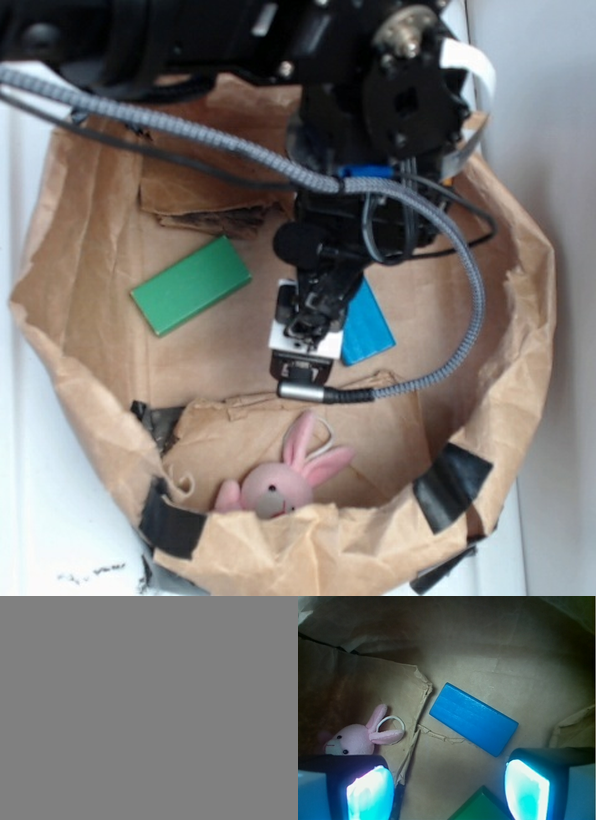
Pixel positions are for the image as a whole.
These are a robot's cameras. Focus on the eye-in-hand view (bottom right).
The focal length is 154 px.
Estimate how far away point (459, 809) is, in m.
0.129
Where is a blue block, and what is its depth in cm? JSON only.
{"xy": [474, 718], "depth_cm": 11.6}
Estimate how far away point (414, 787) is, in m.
0.143
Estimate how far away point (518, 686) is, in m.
0.120
